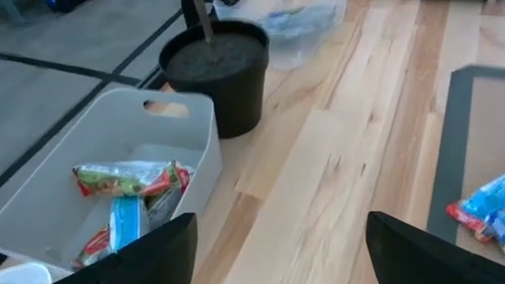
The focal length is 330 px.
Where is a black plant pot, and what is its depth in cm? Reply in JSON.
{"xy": [216, 71], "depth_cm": 35.1}
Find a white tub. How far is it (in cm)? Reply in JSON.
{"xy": [79, 203], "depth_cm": 34.6}
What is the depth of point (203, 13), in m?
0.342
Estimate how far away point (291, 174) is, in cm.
35.8
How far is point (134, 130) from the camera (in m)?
0.394
